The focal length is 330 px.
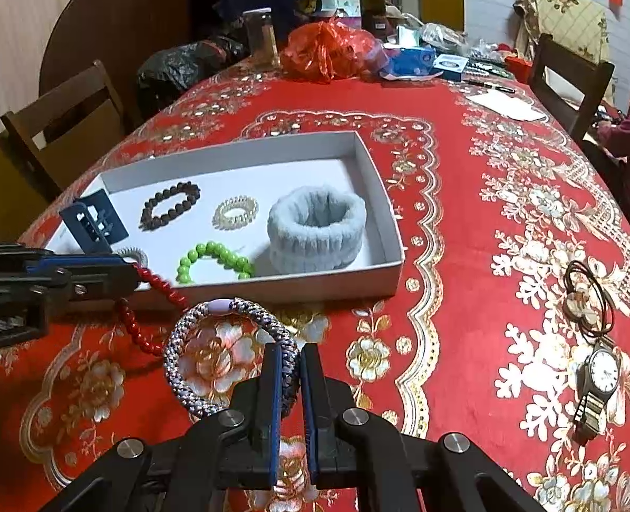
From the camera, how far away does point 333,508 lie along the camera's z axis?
0.134m

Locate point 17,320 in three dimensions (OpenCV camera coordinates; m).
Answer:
(-0.104, 0.022, 0.077)

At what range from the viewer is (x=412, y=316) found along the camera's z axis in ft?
0.716

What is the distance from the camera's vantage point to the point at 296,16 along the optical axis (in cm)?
73.6

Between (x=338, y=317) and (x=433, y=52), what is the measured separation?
25.89 inches

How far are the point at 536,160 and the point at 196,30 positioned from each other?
148.0cm

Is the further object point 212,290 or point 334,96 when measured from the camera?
point 334,96

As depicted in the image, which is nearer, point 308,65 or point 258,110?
point 258,110

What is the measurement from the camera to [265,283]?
208mm

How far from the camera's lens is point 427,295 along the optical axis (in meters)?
0.230

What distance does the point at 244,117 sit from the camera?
50.6 centimetres

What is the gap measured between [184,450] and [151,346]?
0.526 ft

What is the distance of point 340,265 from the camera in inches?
9.30

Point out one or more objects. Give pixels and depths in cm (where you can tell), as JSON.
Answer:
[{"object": "wristwatch", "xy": [599, 381]}, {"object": "red desk", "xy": [465, 223], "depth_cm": 28.2}, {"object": "braided purple-white hair tie", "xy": [228, 355]}]

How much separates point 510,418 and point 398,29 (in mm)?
988

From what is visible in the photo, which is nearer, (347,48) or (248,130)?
(248,130)

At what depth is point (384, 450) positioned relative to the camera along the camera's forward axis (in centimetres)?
6.5

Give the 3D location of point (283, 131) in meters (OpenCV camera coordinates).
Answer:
(-0.042, -0.181, 0.448)
